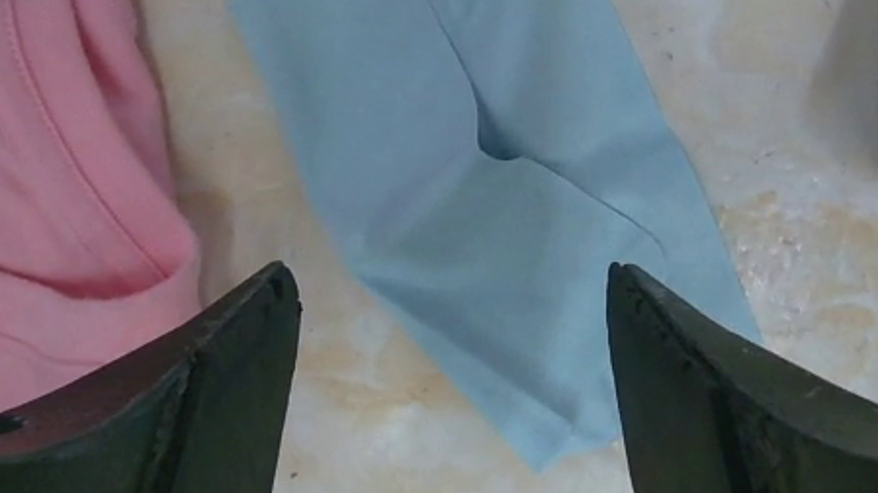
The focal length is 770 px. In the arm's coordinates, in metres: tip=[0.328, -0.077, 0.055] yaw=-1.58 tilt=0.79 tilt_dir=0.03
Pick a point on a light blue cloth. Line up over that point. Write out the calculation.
Light blue cloth: at (540, 177)
Going straight down, the gripper lands at: (459, 257)
Gap right in the image: about 0.019 m
Gap up in the image: about 0.019 m
Image right, in the arm's axes = (cos(yaw), sin(yaw)) = (cos(-1.58), sin(-1.58)) = (-0.009, -1.000)
Image up, in the arm's axes = (-sin(yaw), cos(yaw)) = (1.000, -0.009)
Move = gap right * image right + gap up * image up = 0.019 * (-0.009, -1.000) + 0.019 * (1.000, -0.009) = (0.019, -0.019) m
Target = tip + move = (0.328, -0.077) + (0.019, -0.019) = (0.347, -0.096) m
Distance to move = sqrt(0.019^2 + (-0.019)^2) = 0.027 m
Already lined up (within 0.02 m)? 0.027 >= 0.02, so no
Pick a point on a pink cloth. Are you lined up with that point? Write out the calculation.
Pink cloth: at (4, 243)
Going straight down, the gripper lands at: (459, 257)
Gap right in the image: about -0.106 m
Gap up in the image: about 0.005 m
Image right, in the arm's axes = (cos(yaw), sin(yaw)) = (cos(-1.58), sin(-1.58)) = (-0.009, -1.000)
Image up, in the arm's axes = (-sin(yaw), cos(yaw)) = (1.000, -0.009)
Move = gap right * image right + gap up * image up = -0.106 * (-0.009, -1.000) + 0.005 * (1.000, -0.009) = (0.006, 0.106) m
Target = tip + move = (0.328, -0.077) + (0.006, 0.106) = (0.334, 0.029) m
Distance to move = sqrt(0.006^2 + 0.106^2) = 0.106 m
Lined up (within 0.02 m)? 0.106 >= 0.02, so no
